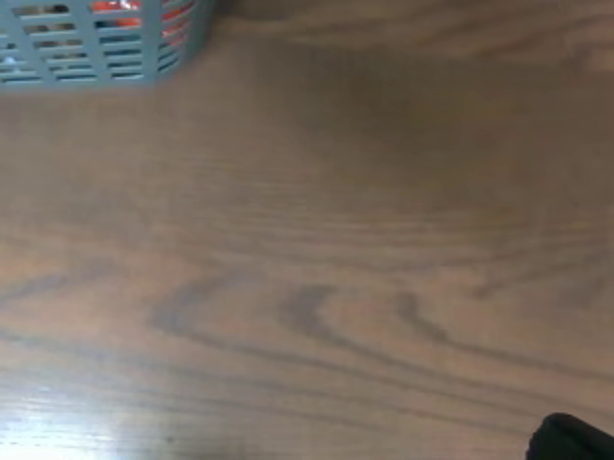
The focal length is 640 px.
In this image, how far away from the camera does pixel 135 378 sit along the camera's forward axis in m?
0.432

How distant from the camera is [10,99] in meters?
0.443

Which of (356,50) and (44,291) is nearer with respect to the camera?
(44,291)

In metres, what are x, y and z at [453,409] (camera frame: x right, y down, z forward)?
(0.098, 0.125, 0.472)

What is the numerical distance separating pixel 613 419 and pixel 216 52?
38.2 cm

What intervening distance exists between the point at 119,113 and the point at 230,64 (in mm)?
90

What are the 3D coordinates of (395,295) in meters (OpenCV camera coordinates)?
(0.060, 0.046, 0.476)

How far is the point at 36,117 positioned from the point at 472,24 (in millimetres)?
335

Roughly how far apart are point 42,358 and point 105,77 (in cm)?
20.3

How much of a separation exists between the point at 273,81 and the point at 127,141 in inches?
4.61

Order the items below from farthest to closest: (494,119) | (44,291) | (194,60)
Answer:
1. (494,119)
2. (194,60)
3. (44,291)

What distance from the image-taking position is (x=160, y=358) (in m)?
0.438

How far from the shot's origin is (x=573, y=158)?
0.516m

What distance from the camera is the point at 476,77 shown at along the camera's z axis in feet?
1.681

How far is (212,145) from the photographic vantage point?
467 millimetres

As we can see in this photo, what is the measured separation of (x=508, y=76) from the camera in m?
0.517

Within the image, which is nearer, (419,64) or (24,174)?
(24,174)

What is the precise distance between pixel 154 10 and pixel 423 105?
24.6 centimetres

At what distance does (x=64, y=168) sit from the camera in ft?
1.456

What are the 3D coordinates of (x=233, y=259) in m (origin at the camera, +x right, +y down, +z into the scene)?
(-0.053, 0.021, 0.458)

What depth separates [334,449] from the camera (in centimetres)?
45.2

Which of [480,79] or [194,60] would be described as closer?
[194,60]

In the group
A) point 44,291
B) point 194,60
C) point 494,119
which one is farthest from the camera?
point 494,119
